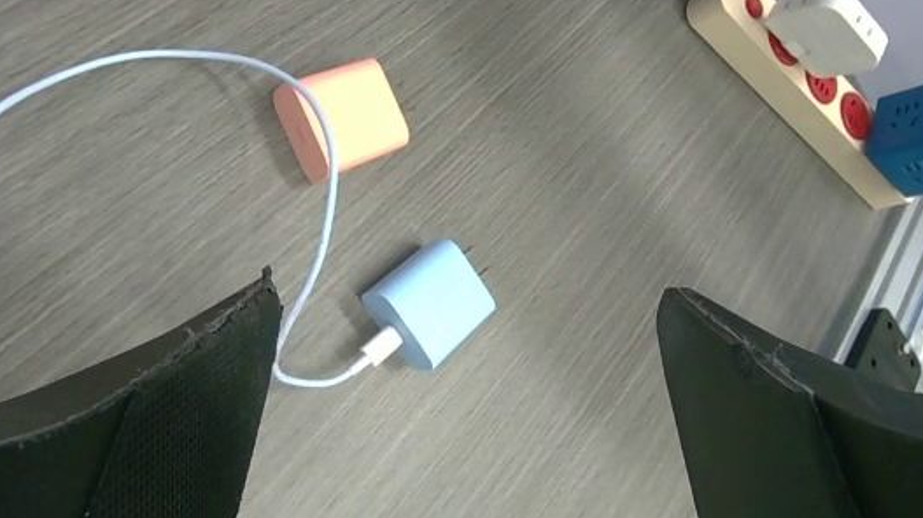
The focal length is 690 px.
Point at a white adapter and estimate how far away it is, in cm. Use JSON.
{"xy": [822, 23], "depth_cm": 42.7}
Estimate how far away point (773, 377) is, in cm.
9.4
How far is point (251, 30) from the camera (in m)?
0.296
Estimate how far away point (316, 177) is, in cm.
29.2
